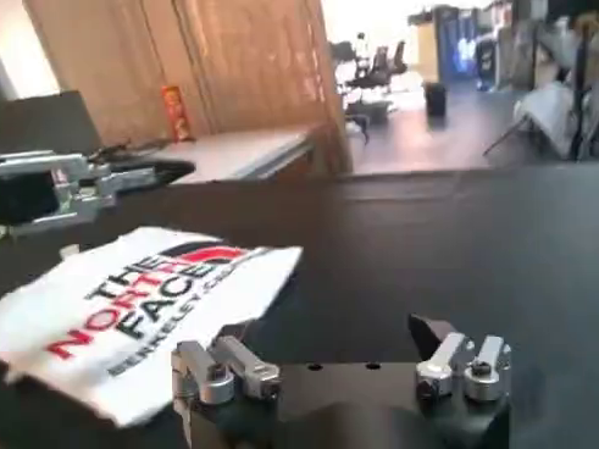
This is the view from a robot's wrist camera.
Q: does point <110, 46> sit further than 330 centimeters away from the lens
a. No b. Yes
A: a. No
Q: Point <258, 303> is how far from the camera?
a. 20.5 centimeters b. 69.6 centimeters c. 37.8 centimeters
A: c. 37.8 centimeters
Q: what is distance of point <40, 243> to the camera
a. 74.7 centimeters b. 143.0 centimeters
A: a. 74.7 centimeters
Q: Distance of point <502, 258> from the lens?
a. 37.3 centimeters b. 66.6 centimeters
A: a. 37.3 centimeters
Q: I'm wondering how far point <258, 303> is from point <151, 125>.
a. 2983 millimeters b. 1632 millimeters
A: b. 1632 millimeters
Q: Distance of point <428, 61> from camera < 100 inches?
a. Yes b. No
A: b. No
